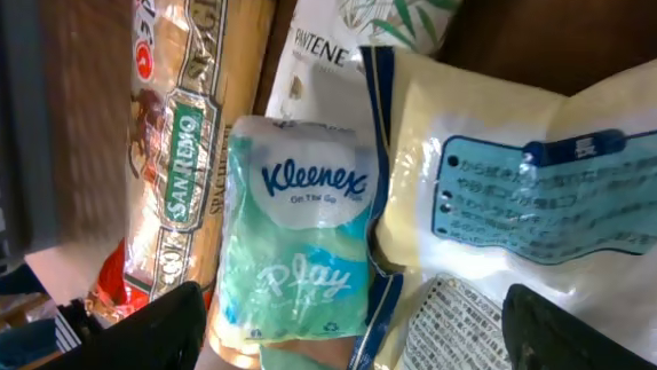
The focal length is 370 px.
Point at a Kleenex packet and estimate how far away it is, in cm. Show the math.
Location: (295, 237)
Opposite edges: (223, 234), (368, 251)
Size in pixels = √((368 − 223)² + (251 − 234)²) = 146 px
True size ≈ 4.4 cm
Depth = focal length × true size ÷ size in pixels = 370 × 4.4 ÷ 146 = 11.2 cm
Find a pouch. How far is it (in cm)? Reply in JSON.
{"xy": [539, 168], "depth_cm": 8.2}
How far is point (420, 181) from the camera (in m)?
0.095
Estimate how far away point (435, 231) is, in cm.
9.9
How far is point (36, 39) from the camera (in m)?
0.337
